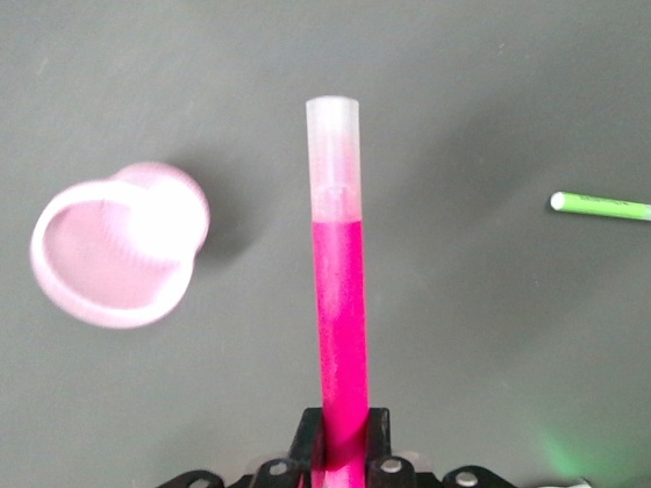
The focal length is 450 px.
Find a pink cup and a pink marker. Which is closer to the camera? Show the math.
Pink cup: at (117, 244), depth ≈ 36.3 cm
Pink marker: at (338, 314), depth ≈ 13.6 cm
Depths: 13.6 < 36.3
Closer to the camera: pink marker
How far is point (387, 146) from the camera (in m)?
0.377
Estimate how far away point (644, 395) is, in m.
0.550
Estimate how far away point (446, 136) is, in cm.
38.3
